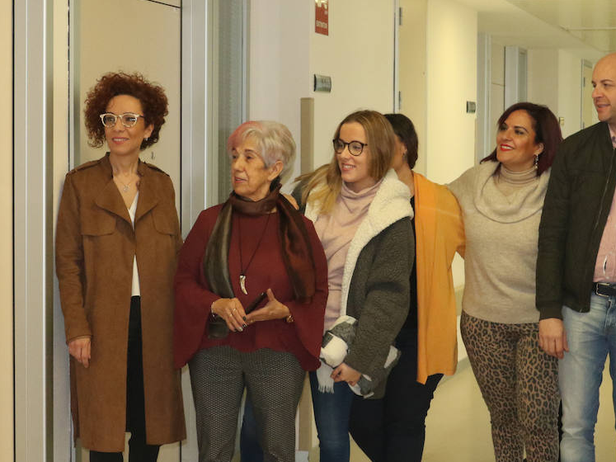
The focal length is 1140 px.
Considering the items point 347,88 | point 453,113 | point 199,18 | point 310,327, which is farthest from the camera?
point 453,113

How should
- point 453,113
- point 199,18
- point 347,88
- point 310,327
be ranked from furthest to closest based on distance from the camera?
point 453,113
point 347,88
point 199,18
point 310,327

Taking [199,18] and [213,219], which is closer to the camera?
[213,219]

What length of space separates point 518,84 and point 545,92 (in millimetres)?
611

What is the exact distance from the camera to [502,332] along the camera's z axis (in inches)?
160

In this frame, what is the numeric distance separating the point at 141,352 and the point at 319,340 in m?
0.61

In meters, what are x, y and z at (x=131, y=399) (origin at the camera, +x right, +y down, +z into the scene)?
(-0.60, 0.58, 3.87)

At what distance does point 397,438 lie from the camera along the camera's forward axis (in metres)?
4.17

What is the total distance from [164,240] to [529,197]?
1.30m

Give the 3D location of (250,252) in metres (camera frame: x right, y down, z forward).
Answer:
(-0.19, 0.07, 3.80)

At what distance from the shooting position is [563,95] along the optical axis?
1221cm

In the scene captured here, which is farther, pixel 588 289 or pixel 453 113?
pixel 453 113

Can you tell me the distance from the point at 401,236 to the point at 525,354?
0.61m

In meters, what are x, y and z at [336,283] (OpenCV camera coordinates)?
(0.10, 0.18, 4.00)

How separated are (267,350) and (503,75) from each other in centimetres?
787

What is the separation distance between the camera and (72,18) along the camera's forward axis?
3.99 meters

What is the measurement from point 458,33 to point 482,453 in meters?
3.69

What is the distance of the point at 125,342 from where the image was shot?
3775 mm

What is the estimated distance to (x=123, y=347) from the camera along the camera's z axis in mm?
3774

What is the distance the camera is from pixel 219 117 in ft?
17.1

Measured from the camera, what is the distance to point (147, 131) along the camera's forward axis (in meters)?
3.97

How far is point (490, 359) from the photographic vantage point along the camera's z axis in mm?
4098

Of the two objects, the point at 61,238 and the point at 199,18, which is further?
the point at 199,18
